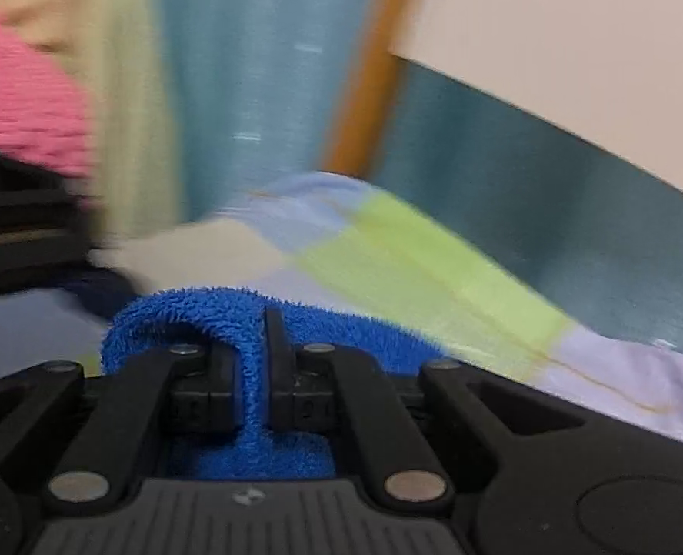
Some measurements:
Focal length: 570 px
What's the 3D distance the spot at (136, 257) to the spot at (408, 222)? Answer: 19.3 cm.
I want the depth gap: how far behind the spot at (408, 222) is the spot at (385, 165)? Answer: 14.4 cm.
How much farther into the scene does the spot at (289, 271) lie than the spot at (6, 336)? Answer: 12.1 cm.
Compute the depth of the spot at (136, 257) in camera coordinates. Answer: 33.0 cm.
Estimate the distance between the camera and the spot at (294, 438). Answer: 9.8 cm.
